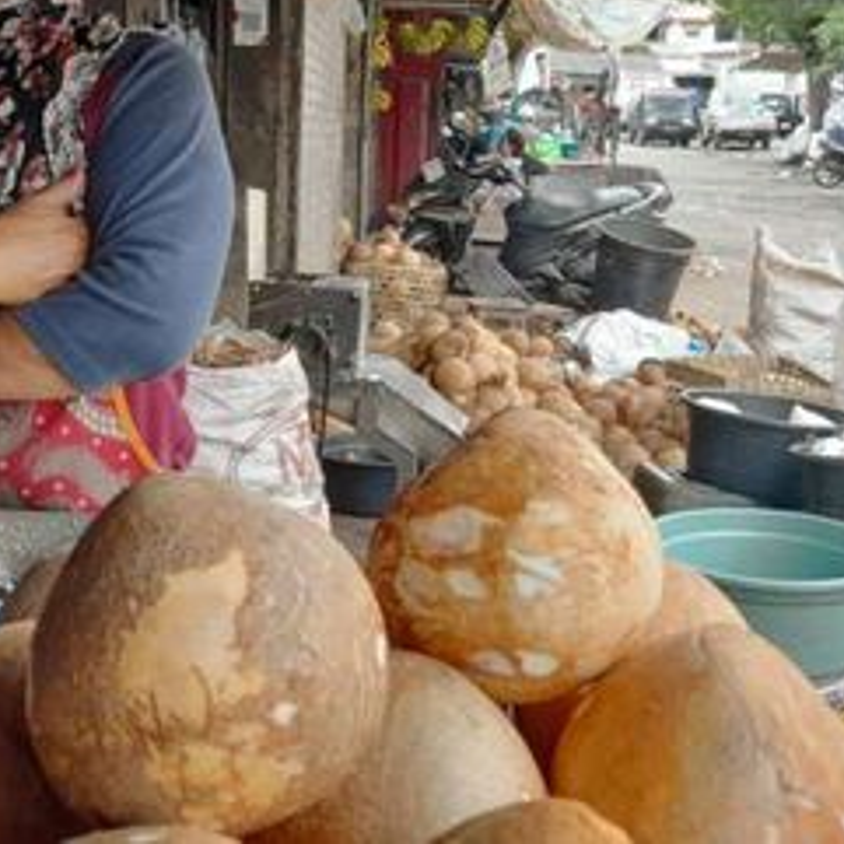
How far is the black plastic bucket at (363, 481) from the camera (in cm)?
494.5
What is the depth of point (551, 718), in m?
1.22
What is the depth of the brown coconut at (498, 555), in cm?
111.6
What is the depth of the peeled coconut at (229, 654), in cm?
86.5
